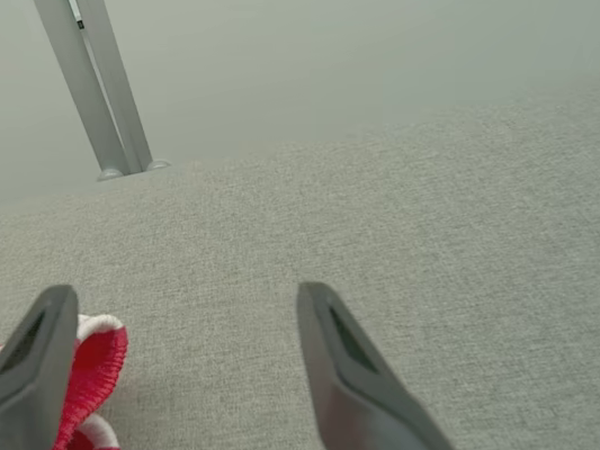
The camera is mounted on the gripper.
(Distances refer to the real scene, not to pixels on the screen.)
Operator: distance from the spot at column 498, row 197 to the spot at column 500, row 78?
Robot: ~17.8 in
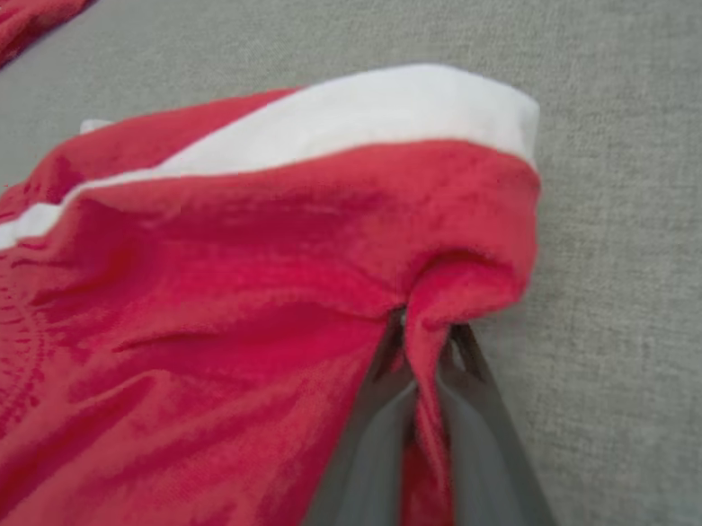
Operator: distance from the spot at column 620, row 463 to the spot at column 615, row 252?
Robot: ~1.8 in
